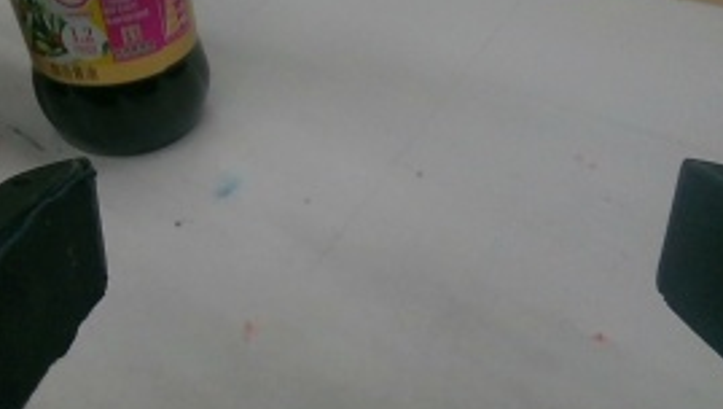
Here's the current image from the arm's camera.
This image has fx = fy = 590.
The bottle at (x=114, y=1) is less than 30cm from camera, true? Write 1 for yes and 0 for no.
1

Pixel (x=667, y=353) is less than 40cm from camera, true? Write 1 for yes and 0 for no.
1

Pixel (x=557, y=76) is less than 10cm from camera, true? Write 1 for yes and 0 for no.
0

Pixel (x=447, y=337) is less than 20cm from camera, true? Write 1 for yes and 0 for no.
1

Pixel (x=9, y=133) is less than 30cm from camera, true? Write 1 for yes and 0 for no.
1

Pixel (x=216, y=286) is less than 44cm from camera, true? Write 1 for yes and 0 for no.
1

How far away from the viewer does pixel (x=205, y=267) sit, in cm? Answer in a sentence.
The estimated depth of pixel (x=205, y=267) from the camera is 18.5cm.

How far is pixel (x=44, y=146) from me, looking through this camera, in cm? Answer in a sentence.
The camera sees pixel (x=44, y=146) at a depth of 22.0cm.

